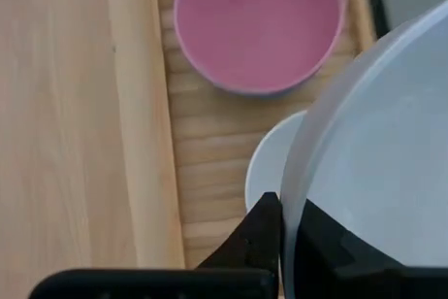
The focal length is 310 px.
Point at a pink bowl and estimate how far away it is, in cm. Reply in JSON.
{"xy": [258, 21], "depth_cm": 31.9}
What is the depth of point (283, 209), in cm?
9.0
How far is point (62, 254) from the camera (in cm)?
33.7
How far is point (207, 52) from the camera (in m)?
0.307
